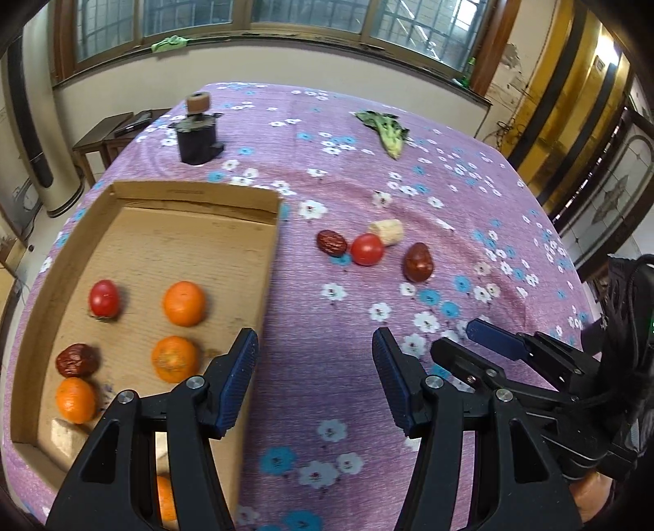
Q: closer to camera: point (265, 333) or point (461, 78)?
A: Point (265, 333)
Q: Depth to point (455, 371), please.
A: 0.127 m
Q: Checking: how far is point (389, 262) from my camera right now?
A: 0.245 m
